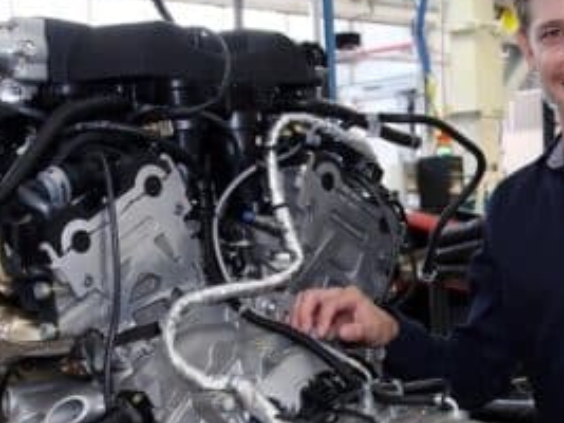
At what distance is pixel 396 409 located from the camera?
5.57 ft

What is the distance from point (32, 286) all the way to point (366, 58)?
595 inches

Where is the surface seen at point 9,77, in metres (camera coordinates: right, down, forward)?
(-0.37, -0.18, 1.82)

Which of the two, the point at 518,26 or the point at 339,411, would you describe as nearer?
the point at 339,411

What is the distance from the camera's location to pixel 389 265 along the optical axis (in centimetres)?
209

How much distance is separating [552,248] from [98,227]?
27.2 inches

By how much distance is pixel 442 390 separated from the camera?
1758mm

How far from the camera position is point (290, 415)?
1642mm

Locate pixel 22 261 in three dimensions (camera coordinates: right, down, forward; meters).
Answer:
(-0.34, 0.07, 1.73)

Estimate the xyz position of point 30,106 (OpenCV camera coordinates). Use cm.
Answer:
(-35, -14, 185)

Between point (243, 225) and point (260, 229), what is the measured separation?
0.03 m

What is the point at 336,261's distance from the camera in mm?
2014

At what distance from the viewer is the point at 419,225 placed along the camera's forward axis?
119 inches

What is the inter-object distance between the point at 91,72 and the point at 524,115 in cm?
1297

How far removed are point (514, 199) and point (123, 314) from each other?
26.4 inches

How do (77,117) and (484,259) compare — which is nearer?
(77,117)

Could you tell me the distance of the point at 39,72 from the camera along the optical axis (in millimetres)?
1821

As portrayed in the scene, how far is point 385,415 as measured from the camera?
1.67m

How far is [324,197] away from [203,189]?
19 centimetres

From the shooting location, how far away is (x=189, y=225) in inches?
73.0
